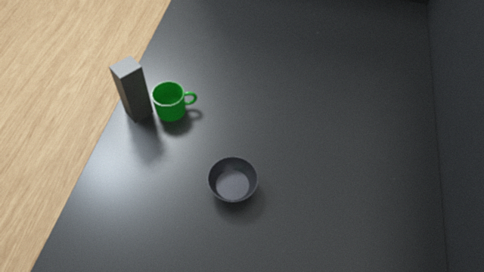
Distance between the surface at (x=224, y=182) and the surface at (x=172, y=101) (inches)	11.4 inches
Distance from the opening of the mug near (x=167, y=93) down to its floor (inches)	2.4 inches
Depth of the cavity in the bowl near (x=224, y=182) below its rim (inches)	1.4 inches
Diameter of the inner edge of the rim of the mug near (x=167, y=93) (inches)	3.2 inches
